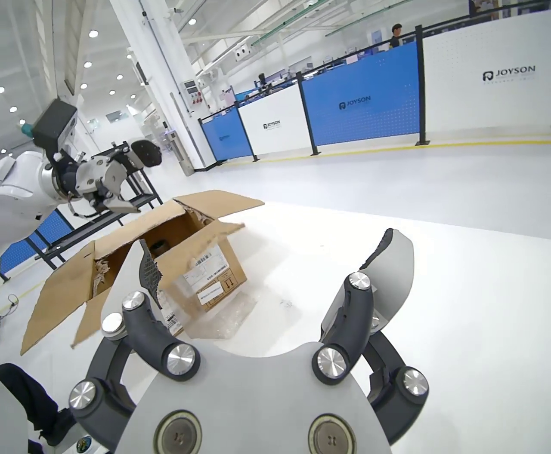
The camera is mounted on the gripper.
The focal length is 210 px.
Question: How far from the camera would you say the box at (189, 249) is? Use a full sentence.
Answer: Relative to the camera, the box at (189, 249) sits at a depth of 0.34 metres.

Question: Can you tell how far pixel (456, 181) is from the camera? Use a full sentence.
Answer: The scene depth at pixel (456, 181) is 1.49 metres.

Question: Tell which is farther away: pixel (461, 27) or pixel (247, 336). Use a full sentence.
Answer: Comparing pixel (247, 336) and pixel (461, 27), the more distant object is pixel (461, 27).

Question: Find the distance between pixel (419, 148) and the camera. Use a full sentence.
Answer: In this image, the depth of pixel (419, 148) is roughly 2.16 metres.

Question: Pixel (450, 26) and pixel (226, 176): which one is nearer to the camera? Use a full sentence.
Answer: In the comparison between pixel (450, 26) and pixel (226, 176), the closer to the camera is pixel (450, 26).

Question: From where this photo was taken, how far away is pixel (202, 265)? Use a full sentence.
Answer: Pixel (202, 265) has a depth from the camera of 0.38 metres.

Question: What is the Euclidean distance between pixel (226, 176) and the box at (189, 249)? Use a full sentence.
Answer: Going straight from pixel (226, 176) to the box at (189, 249) covers 3.84 metres.

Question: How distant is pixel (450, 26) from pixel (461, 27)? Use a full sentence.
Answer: As the crow flies, pixel (461, 27) to pixel (450, 26) is 0.11 metres.

